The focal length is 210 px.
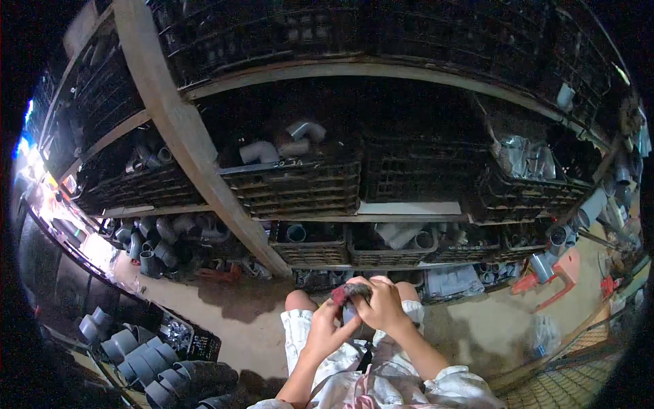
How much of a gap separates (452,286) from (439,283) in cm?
7.0

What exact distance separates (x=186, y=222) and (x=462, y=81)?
0.919 metres

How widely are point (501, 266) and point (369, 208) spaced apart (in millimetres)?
879

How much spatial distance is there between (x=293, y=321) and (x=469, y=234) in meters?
0.730

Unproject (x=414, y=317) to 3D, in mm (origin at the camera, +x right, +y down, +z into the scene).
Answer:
(228, 335, 527)

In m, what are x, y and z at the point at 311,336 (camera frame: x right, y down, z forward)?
(-0.042, 0.216, 0.293)

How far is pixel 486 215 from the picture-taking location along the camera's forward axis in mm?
473

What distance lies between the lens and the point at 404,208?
544mm

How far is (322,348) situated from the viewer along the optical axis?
27.7 centimetres

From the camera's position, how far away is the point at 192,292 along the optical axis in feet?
3.432

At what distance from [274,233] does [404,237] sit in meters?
0.455

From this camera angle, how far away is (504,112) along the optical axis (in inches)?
14.13

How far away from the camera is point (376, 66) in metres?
0.242

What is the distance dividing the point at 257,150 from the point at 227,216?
28.2 cm

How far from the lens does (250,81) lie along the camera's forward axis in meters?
0.256

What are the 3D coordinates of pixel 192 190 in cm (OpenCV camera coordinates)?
(-40.5, -3.9, 48.4)

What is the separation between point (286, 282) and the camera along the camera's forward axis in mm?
976

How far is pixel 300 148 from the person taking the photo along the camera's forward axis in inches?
17.65
